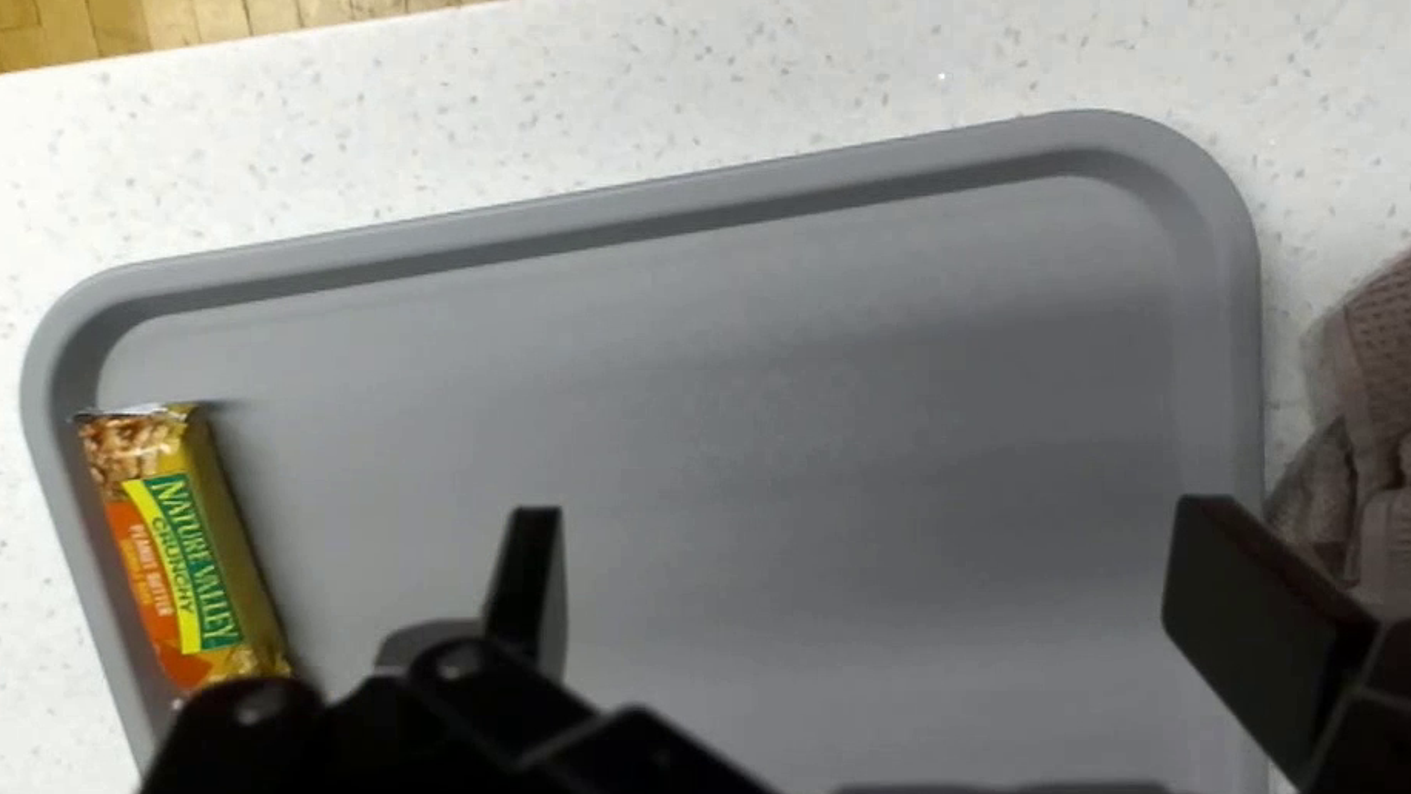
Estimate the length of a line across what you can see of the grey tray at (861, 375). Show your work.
Actual span ≈ 41.4 cm
Edge pixels: (41, 476), (1260, 459)
Apparent span = sqrt((1260 - 41)^2 + (476 - 459)^2) = 1219 px
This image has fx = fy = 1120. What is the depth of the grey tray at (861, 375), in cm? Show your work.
Distance = focal length * actual span / apparent span = 1120 * 41.4 / 1219 = 38.0 cm
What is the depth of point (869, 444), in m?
0.385
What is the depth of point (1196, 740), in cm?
40.5
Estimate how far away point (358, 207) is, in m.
0.381
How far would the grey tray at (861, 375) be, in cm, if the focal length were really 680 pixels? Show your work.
Distance = focal length * actual span / apparent span = 680 * 41.4 / 1219 = 23.1 cm
